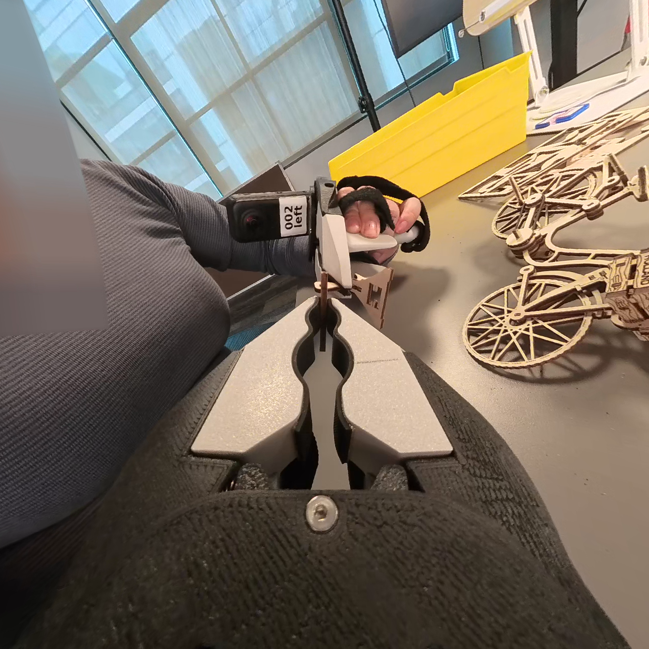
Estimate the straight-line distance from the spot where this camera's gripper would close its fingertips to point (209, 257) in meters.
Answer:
0.319

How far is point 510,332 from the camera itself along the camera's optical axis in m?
0.165

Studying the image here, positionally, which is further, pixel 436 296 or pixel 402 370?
pixel 436 296

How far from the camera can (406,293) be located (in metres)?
0.265

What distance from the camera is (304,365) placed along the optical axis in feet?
0.348

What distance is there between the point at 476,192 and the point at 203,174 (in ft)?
9.578

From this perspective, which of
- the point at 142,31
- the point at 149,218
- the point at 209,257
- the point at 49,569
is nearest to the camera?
the point at 49,569

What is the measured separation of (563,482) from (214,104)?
3.125 m

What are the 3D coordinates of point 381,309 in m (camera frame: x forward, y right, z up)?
(0.162, 0.034, 0.009)

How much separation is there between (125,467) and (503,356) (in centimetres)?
18.7

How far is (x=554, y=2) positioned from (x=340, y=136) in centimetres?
163.2

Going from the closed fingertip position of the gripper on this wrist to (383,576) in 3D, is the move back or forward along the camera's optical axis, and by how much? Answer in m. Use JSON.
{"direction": "back", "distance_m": 0.111}

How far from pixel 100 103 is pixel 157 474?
137.32 inches

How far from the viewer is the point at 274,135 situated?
8.023 ft

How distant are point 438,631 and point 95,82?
3.534 metres

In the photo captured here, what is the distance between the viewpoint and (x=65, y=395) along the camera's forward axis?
0.193 metres

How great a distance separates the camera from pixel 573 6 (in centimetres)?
105.3

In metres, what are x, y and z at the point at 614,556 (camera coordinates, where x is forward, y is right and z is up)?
(0.093, 0.098, -0.079)

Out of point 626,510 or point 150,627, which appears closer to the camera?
point 150,627

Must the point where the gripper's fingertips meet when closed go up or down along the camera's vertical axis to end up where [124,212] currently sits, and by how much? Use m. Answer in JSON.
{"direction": "up", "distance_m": 0.102}

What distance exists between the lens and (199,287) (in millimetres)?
312

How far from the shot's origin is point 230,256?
16.66 inches

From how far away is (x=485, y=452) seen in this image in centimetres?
6.4

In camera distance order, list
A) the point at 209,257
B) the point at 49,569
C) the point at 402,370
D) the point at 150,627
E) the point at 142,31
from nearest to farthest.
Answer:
the point at 150,627
the point at 402,370
the point at 49,569
the point at 209,257
the point at 142,31

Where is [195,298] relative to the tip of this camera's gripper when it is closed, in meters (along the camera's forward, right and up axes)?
(0.147, -0.142, 0.015)

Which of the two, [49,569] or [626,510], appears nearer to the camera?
[626,510]

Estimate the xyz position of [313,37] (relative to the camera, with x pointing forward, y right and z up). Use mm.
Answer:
(2111, -85, 2229)
